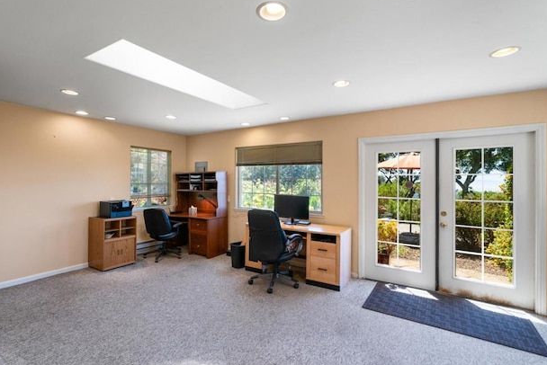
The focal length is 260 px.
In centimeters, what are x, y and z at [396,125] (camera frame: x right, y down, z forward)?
(167, -78, 353)

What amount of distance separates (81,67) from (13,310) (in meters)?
2.72

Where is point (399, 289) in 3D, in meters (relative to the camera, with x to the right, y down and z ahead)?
(1.67, 1.40, 3.45)

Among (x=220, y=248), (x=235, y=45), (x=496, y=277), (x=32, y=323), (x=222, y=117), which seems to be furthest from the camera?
(x=220, y=248)

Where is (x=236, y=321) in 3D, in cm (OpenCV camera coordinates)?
(-38, 141, 263)

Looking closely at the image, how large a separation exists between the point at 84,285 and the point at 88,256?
916 millimetres

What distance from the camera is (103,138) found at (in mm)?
4404

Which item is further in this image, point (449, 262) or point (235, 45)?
point (449, 262)

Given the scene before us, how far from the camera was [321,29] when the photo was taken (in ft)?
5.59

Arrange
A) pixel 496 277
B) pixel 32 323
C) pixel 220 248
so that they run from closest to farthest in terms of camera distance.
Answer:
pixel 32 323 < pixel 496 277 < pixel 220 248

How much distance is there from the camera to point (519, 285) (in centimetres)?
294

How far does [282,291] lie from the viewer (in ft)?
11.1

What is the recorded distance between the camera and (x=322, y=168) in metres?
4.09

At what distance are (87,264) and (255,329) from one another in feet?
11.0

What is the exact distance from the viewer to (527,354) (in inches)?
85.9

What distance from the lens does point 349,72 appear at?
2.40m

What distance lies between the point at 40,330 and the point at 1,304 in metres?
1.03

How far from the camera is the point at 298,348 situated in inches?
87.8

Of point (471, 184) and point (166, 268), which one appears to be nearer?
point (471, 184)

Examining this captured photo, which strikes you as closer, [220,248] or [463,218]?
[463,218]

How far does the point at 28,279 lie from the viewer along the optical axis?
356cm

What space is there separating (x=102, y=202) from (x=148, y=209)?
72 centimetres

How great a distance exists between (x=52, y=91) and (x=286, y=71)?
8.86 ft
